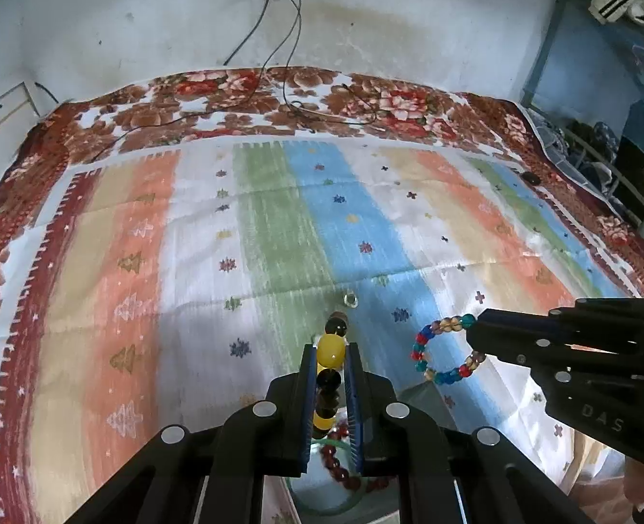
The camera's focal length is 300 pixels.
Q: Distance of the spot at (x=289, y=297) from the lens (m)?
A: 0.348 metres.
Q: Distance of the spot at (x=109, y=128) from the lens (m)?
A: 0.599 metres.
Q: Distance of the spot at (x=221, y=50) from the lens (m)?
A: 0.774 metres.
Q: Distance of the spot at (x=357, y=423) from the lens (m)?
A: 0.071 metres.
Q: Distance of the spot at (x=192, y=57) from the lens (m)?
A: 0.761 metres.
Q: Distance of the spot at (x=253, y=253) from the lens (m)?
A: 0.386 metres.
